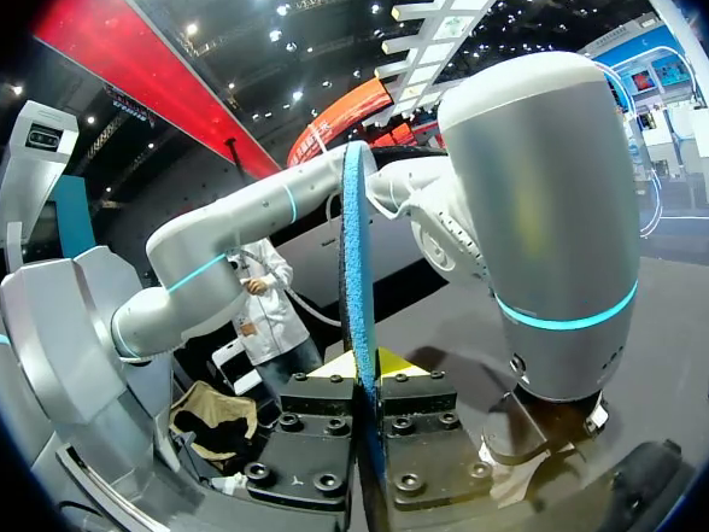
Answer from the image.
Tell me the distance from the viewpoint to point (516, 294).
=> 10 centimeters.
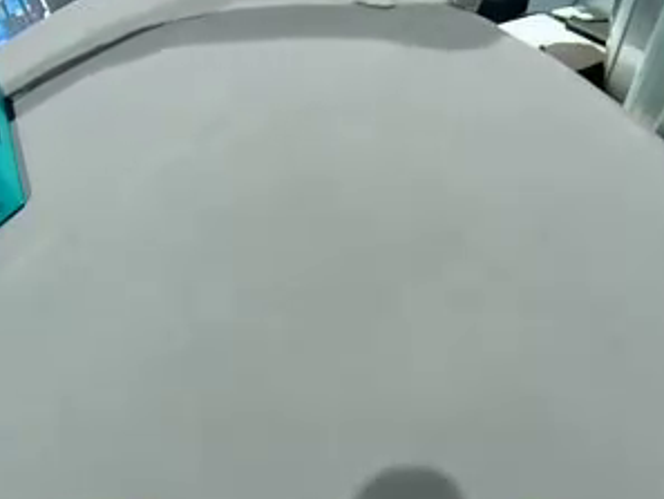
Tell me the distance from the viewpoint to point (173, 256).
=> 38 centimeters.
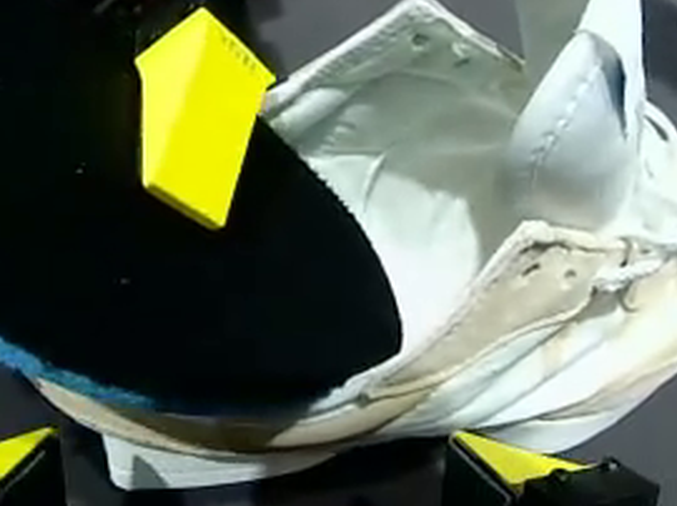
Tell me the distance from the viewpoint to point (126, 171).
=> 9 centimeters.
